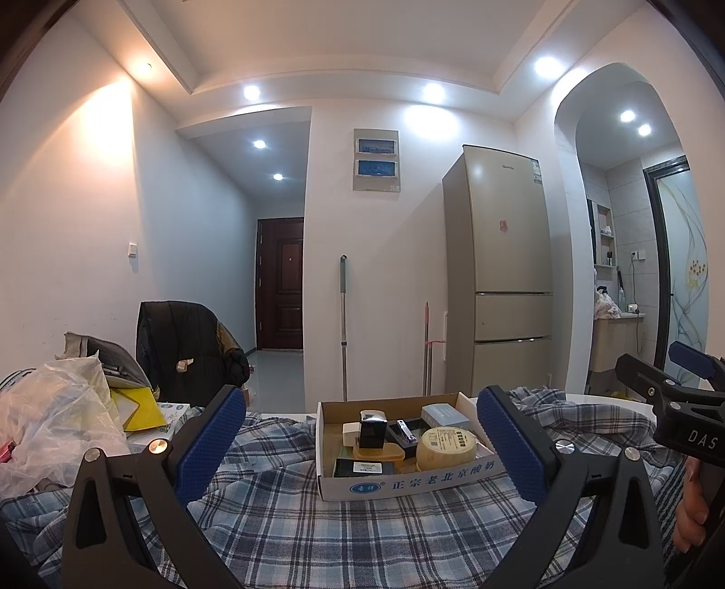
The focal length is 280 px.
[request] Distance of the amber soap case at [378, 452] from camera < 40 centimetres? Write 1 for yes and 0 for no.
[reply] 1
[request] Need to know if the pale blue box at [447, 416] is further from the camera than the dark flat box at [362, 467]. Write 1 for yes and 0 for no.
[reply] 1
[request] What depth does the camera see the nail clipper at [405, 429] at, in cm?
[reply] around 36 centimetres
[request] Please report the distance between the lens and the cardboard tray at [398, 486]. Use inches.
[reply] around 10 inches
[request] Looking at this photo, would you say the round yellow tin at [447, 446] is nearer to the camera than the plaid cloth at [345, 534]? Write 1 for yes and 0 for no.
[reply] 0
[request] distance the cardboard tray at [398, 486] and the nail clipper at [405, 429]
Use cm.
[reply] around 12 centimetres
